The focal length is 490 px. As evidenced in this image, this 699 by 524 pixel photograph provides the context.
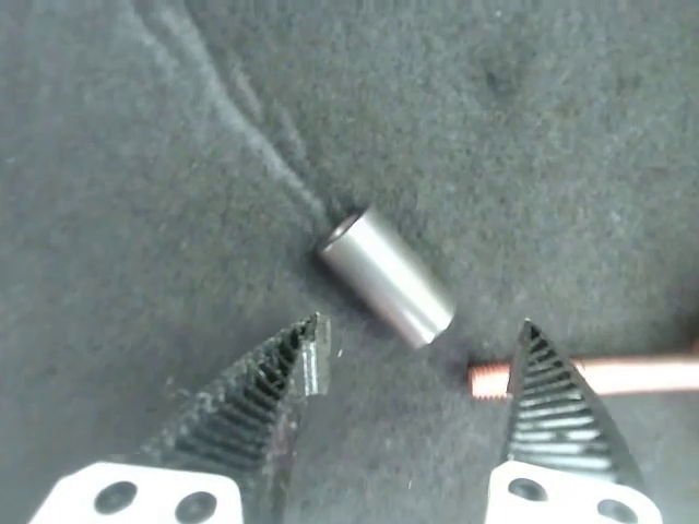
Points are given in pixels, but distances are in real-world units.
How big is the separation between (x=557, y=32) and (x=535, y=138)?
0.029 metres

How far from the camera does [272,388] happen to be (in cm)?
10.1

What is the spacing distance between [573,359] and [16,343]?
171mm

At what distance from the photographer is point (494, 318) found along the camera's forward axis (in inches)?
6.05

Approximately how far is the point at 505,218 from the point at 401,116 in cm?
4.3

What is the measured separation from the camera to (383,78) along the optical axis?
0.139 metres

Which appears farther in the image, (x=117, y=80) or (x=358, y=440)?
(x=358, y=440)

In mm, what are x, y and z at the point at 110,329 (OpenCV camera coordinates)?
(-71, 22, 150)

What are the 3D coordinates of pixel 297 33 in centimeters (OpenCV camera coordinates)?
(-1.3, -6.0, 13.5)

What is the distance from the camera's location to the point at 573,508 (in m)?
0.071

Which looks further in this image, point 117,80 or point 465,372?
point 465,372

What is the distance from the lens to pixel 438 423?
16.0cm

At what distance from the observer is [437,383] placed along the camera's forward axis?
158mm

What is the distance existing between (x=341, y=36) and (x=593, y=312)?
0.366 ft

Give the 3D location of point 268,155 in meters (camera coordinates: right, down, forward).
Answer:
(-0.022, -0.028, 0.142)

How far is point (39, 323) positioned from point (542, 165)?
0.156 meters

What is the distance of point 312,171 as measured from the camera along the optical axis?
5.64 inches

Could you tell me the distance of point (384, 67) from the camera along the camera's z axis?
13.8cm

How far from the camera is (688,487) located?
0.166m

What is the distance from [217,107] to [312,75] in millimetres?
28
